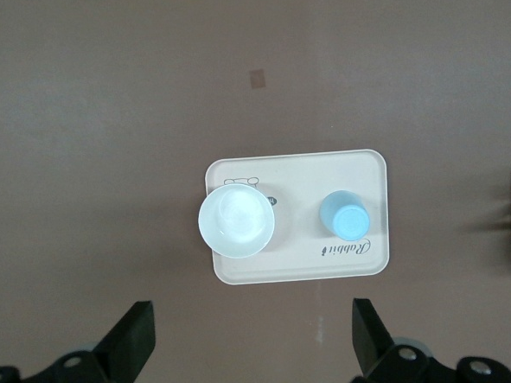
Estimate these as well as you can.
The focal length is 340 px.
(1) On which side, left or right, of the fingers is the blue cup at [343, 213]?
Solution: right
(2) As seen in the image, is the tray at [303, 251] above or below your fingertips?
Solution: Above.
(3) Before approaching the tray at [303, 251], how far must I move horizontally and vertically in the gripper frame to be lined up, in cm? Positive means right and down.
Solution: (+5.7, +10.0)
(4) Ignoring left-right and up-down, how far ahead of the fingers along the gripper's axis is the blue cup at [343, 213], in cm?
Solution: 30.9
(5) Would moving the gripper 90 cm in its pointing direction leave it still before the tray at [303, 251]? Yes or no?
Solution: No.
